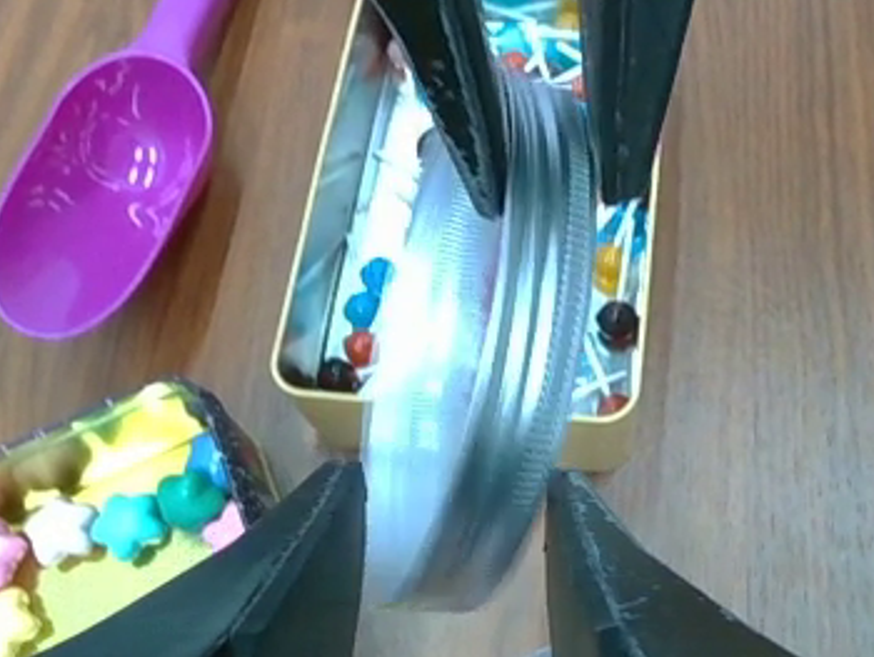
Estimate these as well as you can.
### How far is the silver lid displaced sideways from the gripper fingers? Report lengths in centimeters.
0.6 right

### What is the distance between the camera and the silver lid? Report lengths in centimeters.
13.2

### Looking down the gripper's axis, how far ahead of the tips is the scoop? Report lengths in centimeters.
21.7

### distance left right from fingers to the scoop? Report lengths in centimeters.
14.4 left

